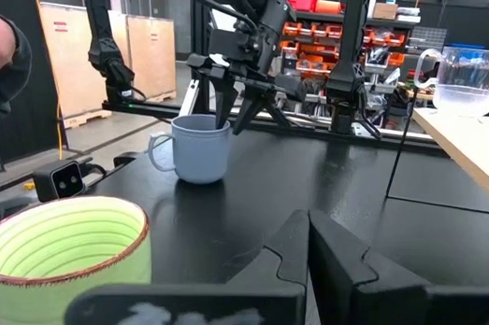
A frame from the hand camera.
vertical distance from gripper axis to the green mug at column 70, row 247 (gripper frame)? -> 7 cm down
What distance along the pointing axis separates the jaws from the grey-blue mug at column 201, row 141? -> about 31 cm
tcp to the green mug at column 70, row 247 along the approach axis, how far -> about 8 cm
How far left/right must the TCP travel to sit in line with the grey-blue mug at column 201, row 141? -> 12 cm to the left
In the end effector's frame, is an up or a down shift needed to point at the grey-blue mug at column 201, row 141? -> down
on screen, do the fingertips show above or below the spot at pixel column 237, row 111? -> below
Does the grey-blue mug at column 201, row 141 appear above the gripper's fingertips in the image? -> yes
